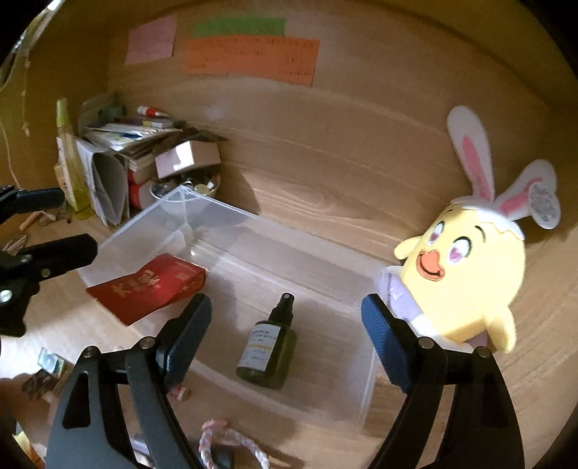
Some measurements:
depth from camera for the surface at 401,270
In mm, please.
Answer: 240 millimetres
Can you tell if the surface at 305,283 is more than 600 millimetres away from the camera? Return a boolean.
Answer: false
Tell me: the surface at 331,394 or the surface at 204,325, which is nearer the camera?
Answer: the surface at 204,325
What distance is the surface at 235,314 from the camera at, in mm?
Answer: 226 millimetres
How far back from the lens is the surface at 320,75, in mm?
Answer: 208 millimetres
What depth would a depth sensor at the camera report for the surface at 409,291, in mm?
Answer: 188 millimetres
how far the surface at 401,270 from the surface at 235,314
In mm, please.
Answer: 198 millimetres
